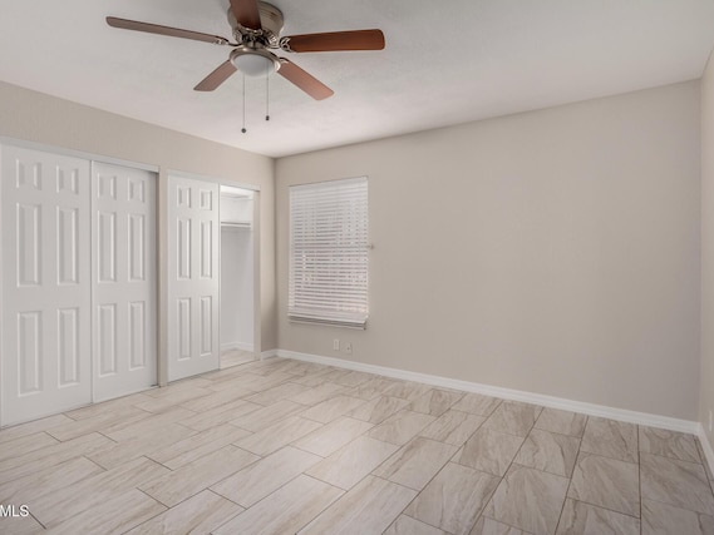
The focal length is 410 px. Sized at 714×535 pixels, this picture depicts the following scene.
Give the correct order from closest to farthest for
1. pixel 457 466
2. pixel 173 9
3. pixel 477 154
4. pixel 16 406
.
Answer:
pixel 173 9 < pixel 457 466 < pixel 16 406 < pixel 477 154

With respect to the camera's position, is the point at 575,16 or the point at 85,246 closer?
the point at 575,16

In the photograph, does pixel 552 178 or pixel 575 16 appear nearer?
pixel 575 16

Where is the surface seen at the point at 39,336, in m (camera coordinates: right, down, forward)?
(-2.66, 0.58, 3.28)

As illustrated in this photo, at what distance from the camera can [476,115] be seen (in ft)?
12.8

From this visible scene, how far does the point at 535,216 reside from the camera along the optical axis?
376 cm

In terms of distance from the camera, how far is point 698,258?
3.15m

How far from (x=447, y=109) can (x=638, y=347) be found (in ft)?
8.40

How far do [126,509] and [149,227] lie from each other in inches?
109

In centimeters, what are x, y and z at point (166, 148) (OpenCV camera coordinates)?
(-199, -124, 415)

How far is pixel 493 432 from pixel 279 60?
3.00 m

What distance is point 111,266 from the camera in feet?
12.4

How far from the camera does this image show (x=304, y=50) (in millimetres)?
2191

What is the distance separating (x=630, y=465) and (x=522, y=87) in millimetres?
2812

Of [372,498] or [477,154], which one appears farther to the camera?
[477,154]

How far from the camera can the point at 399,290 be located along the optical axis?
14.9 feet

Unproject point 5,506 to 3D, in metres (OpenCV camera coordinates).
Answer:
(-1.90, 1.30, 2.12)

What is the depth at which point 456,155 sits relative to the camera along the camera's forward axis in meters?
4.16

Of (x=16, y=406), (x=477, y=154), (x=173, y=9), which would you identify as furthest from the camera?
(x=477, y=154)

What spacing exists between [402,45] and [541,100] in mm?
1596

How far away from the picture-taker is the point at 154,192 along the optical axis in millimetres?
4130

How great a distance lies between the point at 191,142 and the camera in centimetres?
440

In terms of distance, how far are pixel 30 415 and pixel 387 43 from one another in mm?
3963
